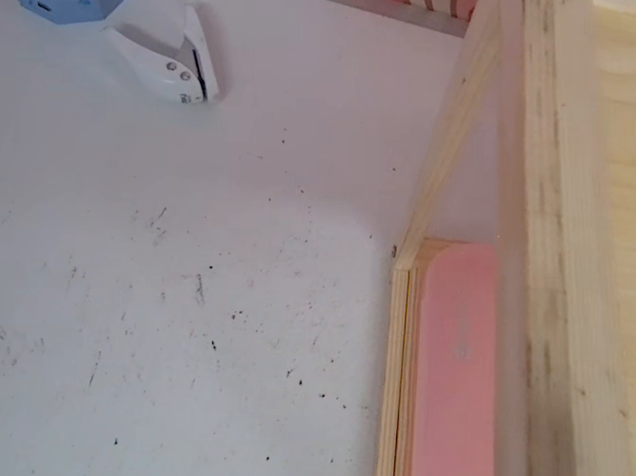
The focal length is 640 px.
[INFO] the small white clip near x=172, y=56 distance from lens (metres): 0.418
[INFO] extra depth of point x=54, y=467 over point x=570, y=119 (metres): 0.172
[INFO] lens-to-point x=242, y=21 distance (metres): 0.435
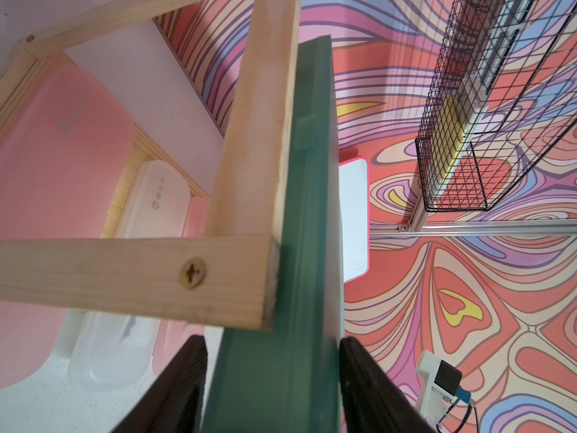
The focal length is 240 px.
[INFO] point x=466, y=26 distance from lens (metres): 0.357
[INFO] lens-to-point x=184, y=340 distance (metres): 0.306
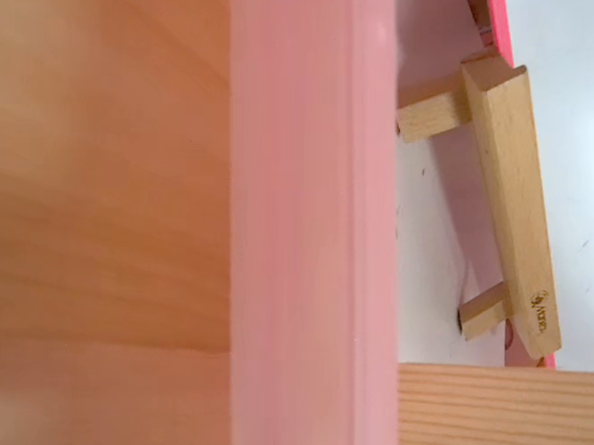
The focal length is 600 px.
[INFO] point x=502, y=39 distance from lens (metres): 0.255
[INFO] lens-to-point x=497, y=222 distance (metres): 0.303
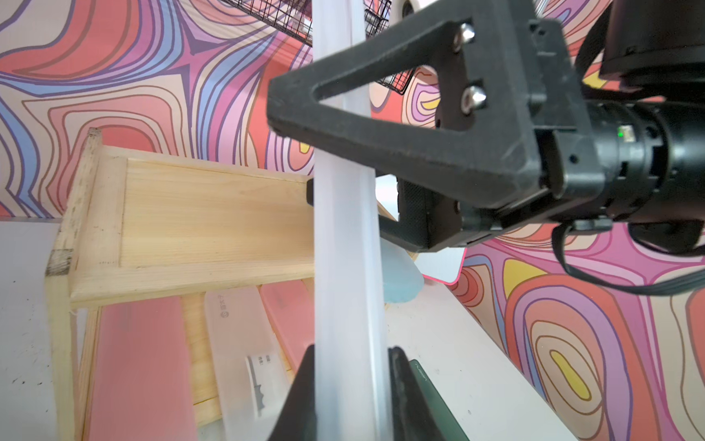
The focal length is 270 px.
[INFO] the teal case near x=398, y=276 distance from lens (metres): 0.260
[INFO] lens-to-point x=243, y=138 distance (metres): 0.543
